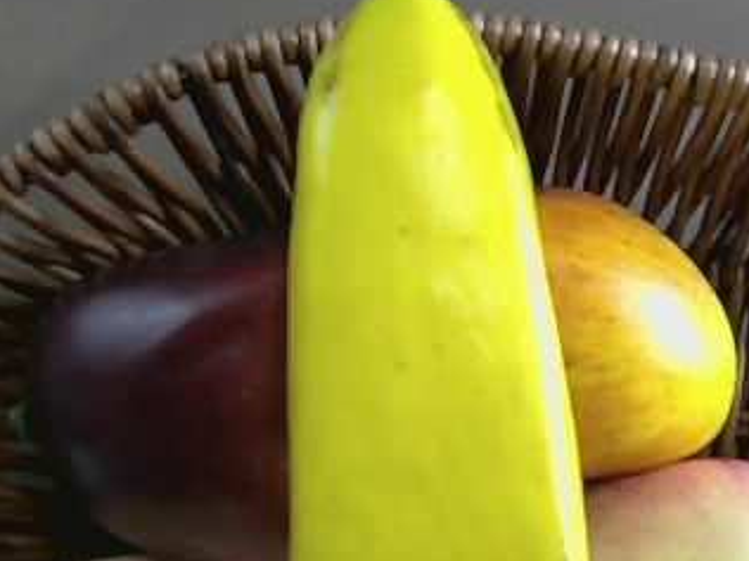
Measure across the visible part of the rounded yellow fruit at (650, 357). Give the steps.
True size ~ 4.4 cm
Endpoints: (624, 207), (668, 459)
Size in the image = sqrt((668 - 624)**2 + (459 - 207)**2) = 256 px
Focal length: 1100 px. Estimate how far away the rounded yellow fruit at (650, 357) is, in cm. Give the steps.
Depth = focal length * true size / size in the image = 1100 * 4.4 / 256 = 18.9 cm
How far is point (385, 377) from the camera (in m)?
0.136
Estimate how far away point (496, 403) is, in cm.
13.5
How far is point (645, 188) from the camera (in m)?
0.216
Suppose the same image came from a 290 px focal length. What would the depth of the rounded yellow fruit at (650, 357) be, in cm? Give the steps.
Depth = focal length * true size / size in the image = 290 * 4.4 / 256 = 5.0 cm
